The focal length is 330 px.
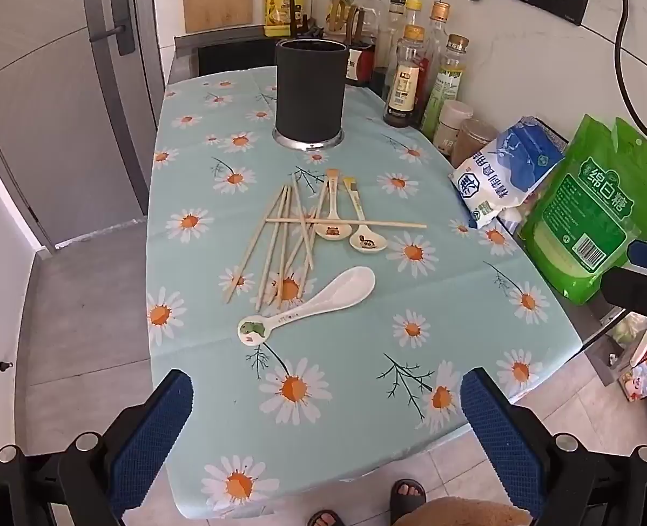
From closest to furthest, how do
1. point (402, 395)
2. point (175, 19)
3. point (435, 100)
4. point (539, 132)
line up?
point (402, 395) < point (539, 132) < point (435, 100) < point (175, 19)

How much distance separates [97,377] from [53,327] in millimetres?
415

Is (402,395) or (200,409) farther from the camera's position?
(402,395)

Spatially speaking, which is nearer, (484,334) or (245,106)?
(484,334)

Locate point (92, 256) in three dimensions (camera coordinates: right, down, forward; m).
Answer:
(-1.218, -0.052, 1.457)

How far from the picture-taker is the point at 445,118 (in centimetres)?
48.6

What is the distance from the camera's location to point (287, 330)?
1.027ft

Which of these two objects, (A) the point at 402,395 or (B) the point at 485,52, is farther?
(B) the point at 485,52

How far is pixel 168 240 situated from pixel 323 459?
11.80 inches

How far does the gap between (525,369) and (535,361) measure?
0.062 feet

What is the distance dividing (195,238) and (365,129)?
36.7cm

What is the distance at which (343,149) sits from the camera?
0.522 meters

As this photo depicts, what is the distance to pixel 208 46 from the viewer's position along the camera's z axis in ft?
3.224

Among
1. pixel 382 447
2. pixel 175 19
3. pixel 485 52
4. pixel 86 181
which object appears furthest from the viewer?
pixel 86 181

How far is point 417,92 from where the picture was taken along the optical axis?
548 millimetres

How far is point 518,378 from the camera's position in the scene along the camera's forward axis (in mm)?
289

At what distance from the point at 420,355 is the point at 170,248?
0.303 meters

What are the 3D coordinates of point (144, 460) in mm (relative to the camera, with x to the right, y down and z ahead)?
(-50, 54, 71)

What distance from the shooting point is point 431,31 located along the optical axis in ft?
1.525

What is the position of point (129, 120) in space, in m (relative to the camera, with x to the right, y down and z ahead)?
(-0.832, -0.625, 1.168)

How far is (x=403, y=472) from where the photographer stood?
96.8 cm

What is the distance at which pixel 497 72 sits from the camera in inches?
16.74

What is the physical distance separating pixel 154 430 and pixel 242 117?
0.608 meters
